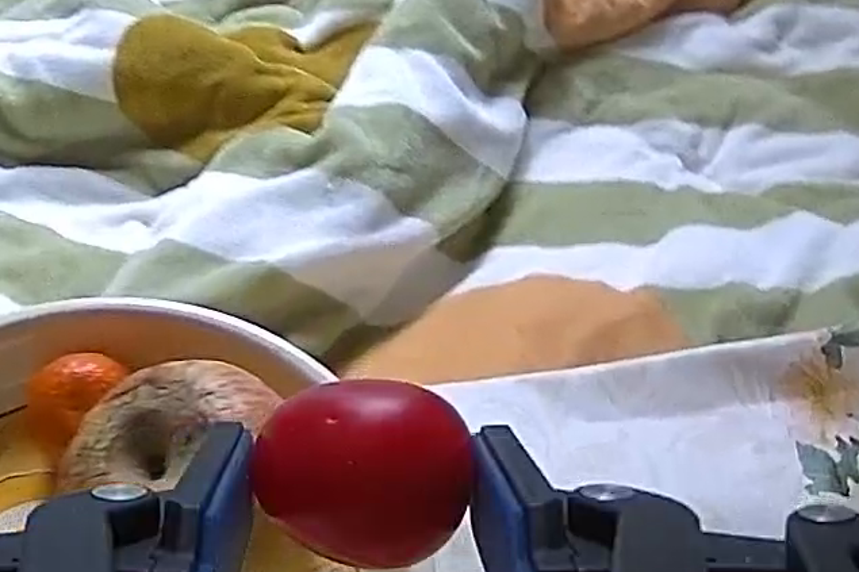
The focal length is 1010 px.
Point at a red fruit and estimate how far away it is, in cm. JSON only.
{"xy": [363, 469], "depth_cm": 12.7}
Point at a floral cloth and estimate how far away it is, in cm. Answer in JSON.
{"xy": [816, 433], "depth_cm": 30.0}
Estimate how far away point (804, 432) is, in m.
0.302
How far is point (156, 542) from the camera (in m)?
0.102
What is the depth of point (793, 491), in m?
0.284
